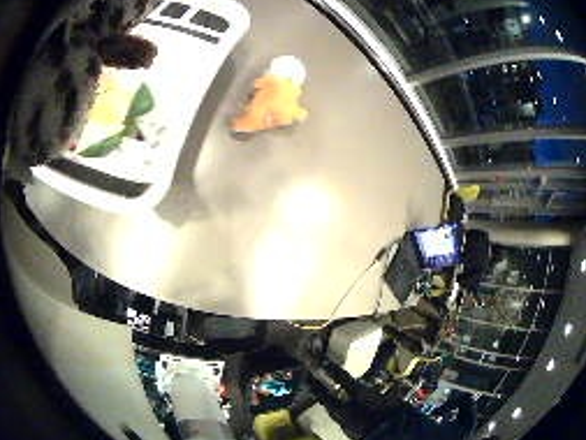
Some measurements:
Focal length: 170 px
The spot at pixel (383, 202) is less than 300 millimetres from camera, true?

No

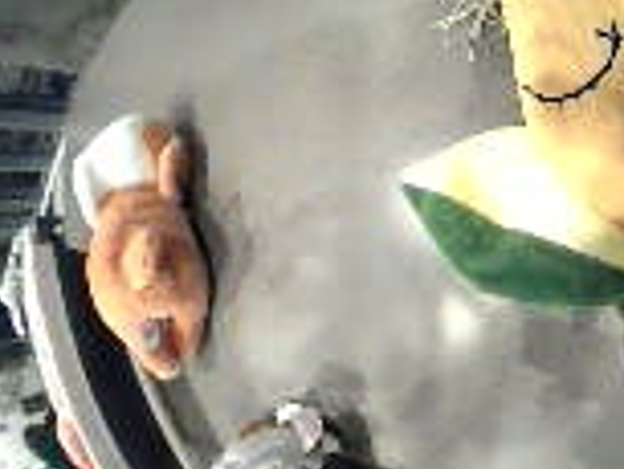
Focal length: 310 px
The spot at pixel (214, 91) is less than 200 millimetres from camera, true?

No

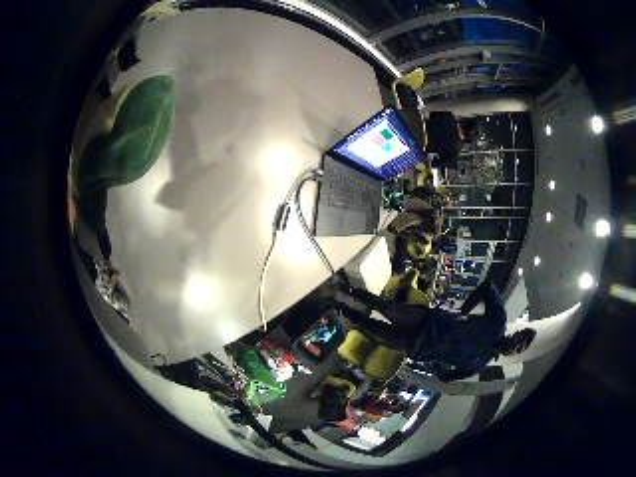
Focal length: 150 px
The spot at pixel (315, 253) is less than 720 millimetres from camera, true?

Yes

